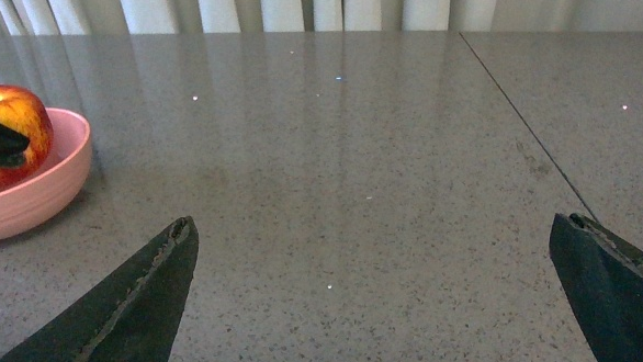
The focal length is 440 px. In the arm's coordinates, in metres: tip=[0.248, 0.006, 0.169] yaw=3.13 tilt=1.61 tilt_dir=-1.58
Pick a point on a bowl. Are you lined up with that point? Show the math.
Bowl: pixel (7, 213)
Going straight down, the gripper lands: below the image
Gap right in the image ≈ -0.220 m
Gap up in the image ≈ 0.145 m
Image right, in the arm's axes = (cos(yaw), sin(yaw)) = (cos(3.13), sin(3.13)) = (-1.000, 0.012)
Image up, in the arm's axes = (-sin(yaw), cos(yaw)) = (-0.012, -1.000)
Move = gap right × image right + gap up × image up = -0.220 × (-1.000, 0.012) + 0.145 × (-0.012, -1.000) = (0.218, -0.148) m
Target = tip + move = (0.248, 0.006) + (0.218, -0.148) = (0.466, -0.142) m
Distance to move = √(0.218² + (-0.148)²) = 0.263 m
Lined up (within 0.02 m)? 0.263 ≥ 0.02, so no
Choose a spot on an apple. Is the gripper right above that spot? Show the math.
Apple: pixel (11, 105)
Going straight down, the gripper lands: below the image
Gap right in the image ≈ -0.226 m
Gap up in the image ≈ 0.192 m
Image right, in the arm's axes = (cos(yaw), sin(yaw)) = (cos(3.13), sin(3.13)) = (-1.000, 0.012)
Image up, in the arm's axes = (-sin(yaw), cos(yaw)) = (-0.012, -1.000)
Move = gap right × image right + gap up × image up = -0.226 × (-1.000, 0.012) + 0.192 × (-0.012, -1.000) = (0.224, -0.195) m
Target = tip + move = (0.248, 0.006) + (0.224, -0.195) = (0.472, -0.189) m
Distance to move = √(0.224² + (-0.195)²) = 0.297 m
Lined up (within 0.02 m)? 0.297 ≥ 0.02, so no
